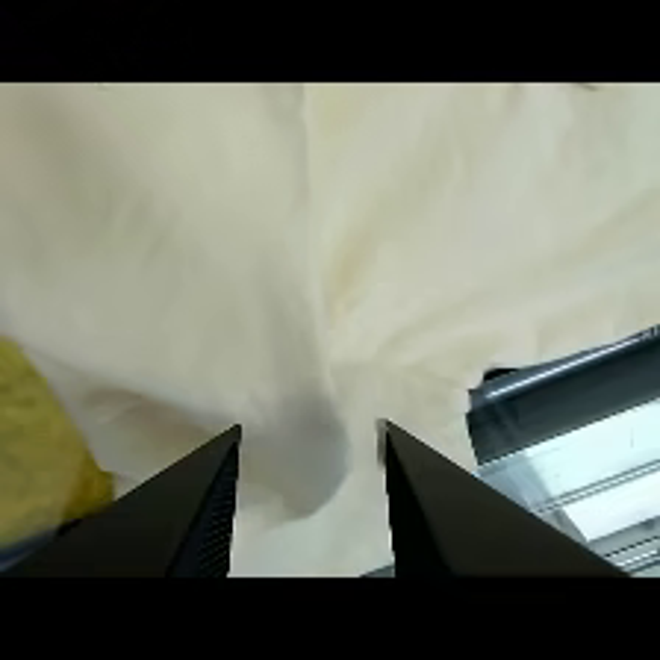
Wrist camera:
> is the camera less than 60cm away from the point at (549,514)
Yes.
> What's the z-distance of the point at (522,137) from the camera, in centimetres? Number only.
21.3
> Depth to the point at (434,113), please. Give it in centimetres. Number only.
20.2
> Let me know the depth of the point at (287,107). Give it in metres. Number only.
0.189
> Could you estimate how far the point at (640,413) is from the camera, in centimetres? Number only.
29.3
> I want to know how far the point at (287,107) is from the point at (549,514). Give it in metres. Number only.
0.220
